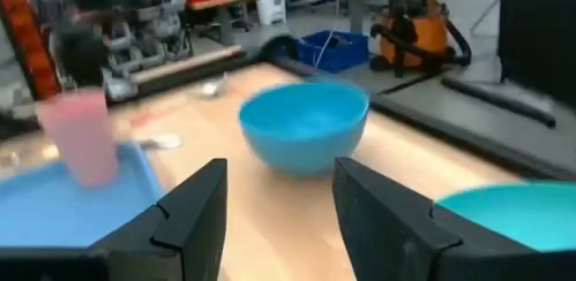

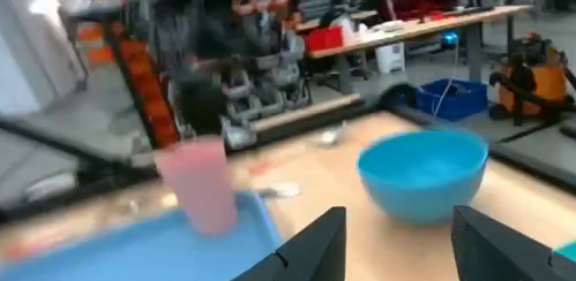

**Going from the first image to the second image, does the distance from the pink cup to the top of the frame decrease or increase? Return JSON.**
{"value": "increase"}

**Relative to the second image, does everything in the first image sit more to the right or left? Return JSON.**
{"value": "left"}

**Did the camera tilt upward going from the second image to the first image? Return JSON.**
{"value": "no"}

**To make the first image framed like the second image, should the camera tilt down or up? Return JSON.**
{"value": "up"}

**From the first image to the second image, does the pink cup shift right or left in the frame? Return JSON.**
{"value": "right"}

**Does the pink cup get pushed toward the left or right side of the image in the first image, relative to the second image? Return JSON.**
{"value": "left"}

